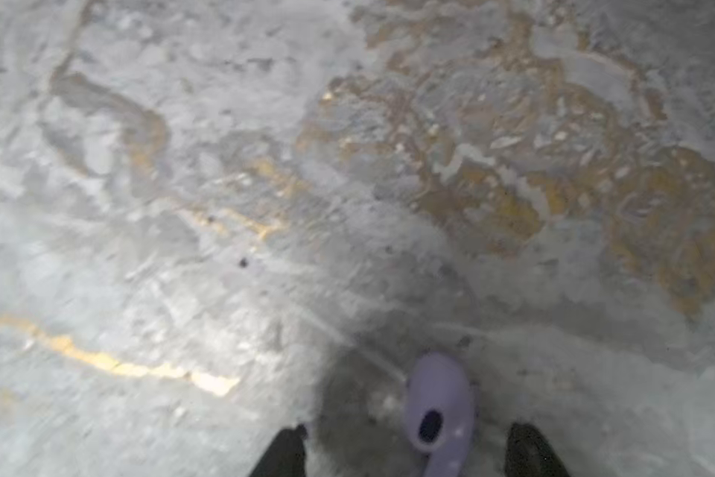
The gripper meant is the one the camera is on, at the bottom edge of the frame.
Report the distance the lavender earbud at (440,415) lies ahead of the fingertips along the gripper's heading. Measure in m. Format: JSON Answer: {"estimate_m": 0.005}
